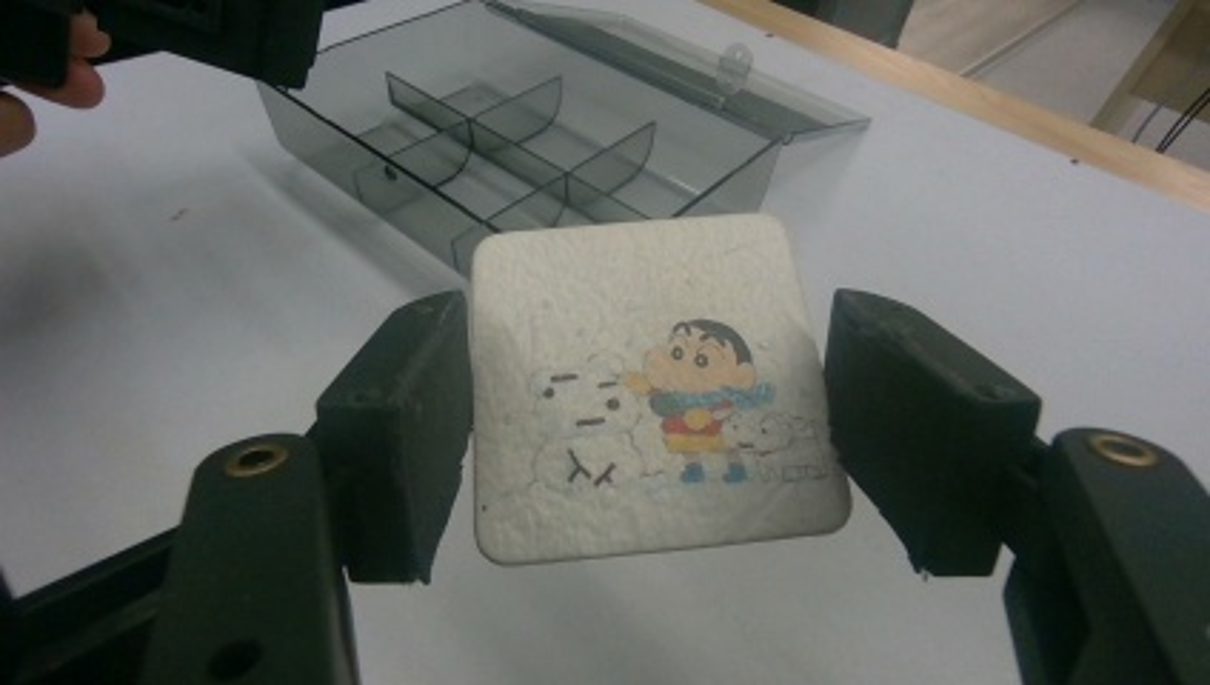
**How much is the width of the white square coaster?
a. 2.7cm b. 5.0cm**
b

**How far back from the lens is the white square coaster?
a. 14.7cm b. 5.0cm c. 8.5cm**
c

